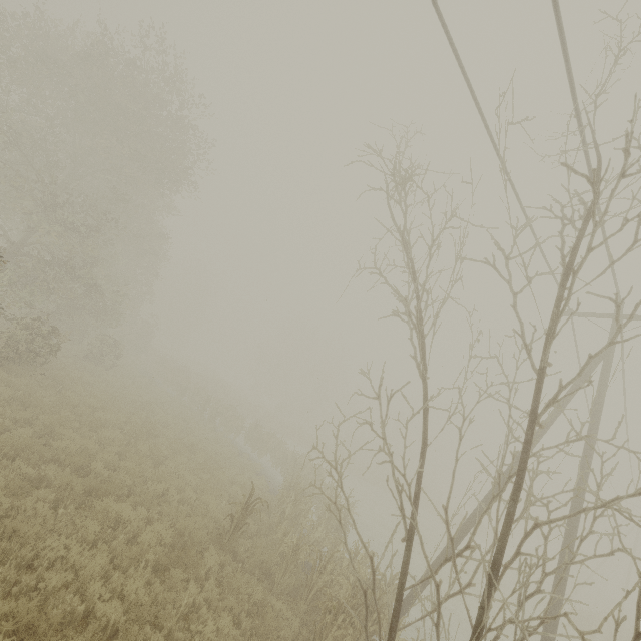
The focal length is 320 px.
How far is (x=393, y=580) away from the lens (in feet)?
30.3

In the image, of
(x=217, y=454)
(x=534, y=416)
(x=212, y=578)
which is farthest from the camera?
(x=217, y=454)

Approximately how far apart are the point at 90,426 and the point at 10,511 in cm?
546

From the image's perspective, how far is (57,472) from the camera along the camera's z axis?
840 cm

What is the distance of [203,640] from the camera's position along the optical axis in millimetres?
5785

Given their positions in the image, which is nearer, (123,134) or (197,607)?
(197,607)

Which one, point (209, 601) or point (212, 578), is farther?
point (212, 578)

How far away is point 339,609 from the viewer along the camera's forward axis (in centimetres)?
657

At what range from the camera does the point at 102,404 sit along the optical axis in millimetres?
13711

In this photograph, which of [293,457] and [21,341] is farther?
[293,457]

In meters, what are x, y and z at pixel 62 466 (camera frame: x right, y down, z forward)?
(-7.05, 3.99, 8.77)

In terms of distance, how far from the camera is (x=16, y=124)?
658 inches

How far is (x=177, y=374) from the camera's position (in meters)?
28.7

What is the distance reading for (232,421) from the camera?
75.3 feet

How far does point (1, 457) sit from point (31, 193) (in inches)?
634

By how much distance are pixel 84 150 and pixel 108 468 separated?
18425 millimetres

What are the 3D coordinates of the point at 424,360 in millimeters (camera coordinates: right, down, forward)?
(1989, 759, 6148)

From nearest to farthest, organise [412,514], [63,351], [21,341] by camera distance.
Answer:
[412,514]
[21,341]
[63,351]

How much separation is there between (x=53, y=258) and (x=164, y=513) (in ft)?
44.3

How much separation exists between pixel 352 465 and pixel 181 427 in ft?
90.7

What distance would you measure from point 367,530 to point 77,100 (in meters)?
28.7
